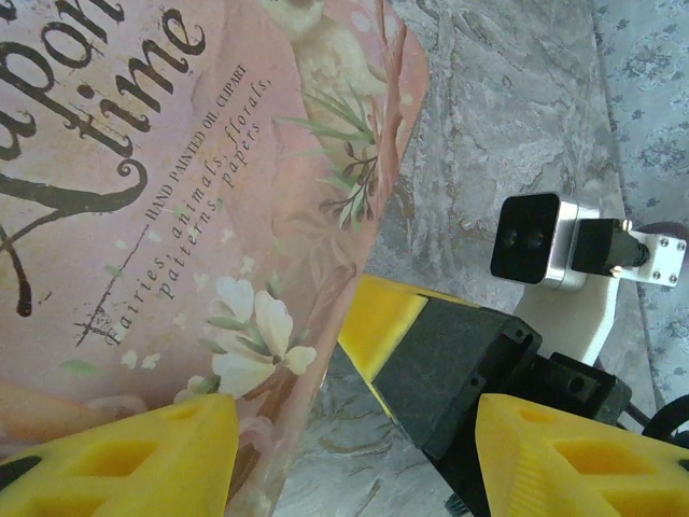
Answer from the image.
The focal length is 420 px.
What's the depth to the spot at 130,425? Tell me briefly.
7.4cm.
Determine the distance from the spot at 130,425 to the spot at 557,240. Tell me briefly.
~16.7cm
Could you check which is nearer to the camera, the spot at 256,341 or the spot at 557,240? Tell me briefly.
The spot at 256,341, it seems.
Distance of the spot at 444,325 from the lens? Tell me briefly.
Maybe 15.0cm.
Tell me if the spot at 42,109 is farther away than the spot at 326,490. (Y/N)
N
